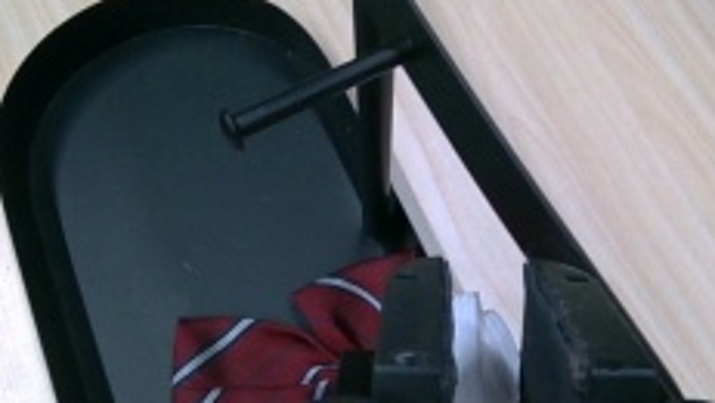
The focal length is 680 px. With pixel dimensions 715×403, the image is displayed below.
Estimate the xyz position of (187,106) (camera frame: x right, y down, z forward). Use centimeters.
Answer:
(-8.3, -4.6, 34.8)

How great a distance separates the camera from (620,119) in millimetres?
352

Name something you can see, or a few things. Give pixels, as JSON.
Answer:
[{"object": "tie", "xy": [261, 370]}]

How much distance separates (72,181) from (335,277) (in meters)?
0.14

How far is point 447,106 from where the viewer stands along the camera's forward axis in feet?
0.45

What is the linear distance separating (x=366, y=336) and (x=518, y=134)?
0.14m

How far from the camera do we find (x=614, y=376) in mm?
68

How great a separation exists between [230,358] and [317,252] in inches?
2.42

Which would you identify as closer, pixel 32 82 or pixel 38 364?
pixel 38 364

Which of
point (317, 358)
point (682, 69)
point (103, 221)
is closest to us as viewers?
point (317, 358)

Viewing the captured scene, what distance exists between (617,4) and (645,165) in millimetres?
105

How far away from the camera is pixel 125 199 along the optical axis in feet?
1.07

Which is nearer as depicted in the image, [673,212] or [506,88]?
[673,212]

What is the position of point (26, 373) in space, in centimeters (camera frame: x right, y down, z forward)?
(-14.0, 7.4, 29.3)

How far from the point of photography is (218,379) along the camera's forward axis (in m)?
0.28

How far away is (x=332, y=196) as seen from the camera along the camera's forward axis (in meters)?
0.33

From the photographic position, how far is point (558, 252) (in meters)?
0.10

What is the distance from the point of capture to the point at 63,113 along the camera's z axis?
346 mm
